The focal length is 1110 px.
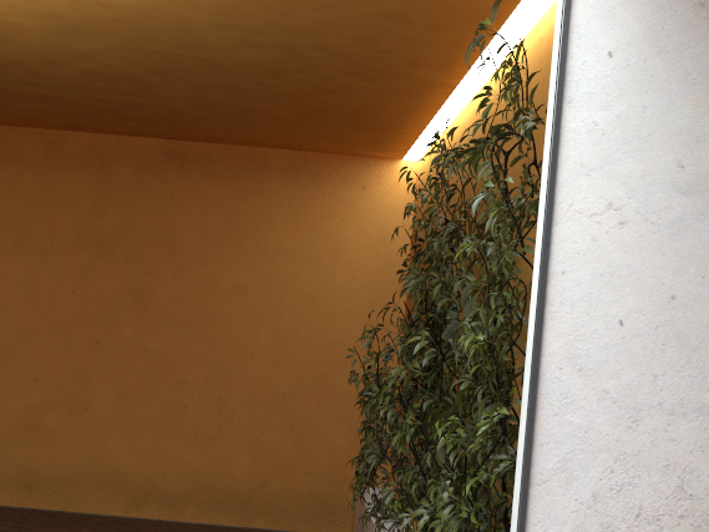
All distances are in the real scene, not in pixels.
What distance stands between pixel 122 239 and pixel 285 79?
2.98 meters

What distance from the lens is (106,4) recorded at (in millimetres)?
4909

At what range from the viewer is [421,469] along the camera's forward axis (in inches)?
173

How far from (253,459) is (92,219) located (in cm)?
228

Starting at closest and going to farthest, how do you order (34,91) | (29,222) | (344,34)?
(344,34) < (34,91) < (29,222)

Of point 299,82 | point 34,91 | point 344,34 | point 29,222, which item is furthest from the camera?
point 29,222

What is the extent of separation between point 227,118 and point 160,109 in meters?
0.47

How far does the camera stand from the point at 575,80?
10.1ft

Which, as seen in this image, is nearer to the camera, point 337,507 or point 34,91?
point 34,91

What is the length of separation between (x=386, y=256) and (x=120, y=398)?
239 centimetres

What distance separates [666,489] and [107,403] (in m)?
6.21

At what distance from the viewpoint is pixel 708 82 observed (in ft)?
10.2

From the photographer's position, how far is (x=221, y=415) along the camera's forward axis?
28.3 ft

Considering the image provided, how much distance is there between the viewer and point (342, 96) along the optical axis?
6.55 meters

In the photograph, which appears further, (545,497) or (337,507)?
(337,507)

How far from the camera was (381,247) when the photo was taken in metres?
8.78

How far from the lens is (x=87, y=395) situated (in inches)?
338

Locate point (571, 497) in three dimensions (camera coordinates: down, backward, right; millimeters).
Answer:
(633, -3037, 589)

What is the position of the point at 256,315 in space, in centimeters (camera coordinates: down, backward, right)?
(39, -869, -78)

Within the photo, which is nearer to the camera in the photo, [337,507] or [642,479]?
[642,479]

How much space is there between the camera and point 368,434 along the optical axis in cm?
494

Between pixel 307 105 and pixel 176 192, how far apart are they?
2162 mm

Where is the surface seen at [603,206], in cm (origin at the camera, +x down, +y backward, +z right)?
(-16, -308, 68)
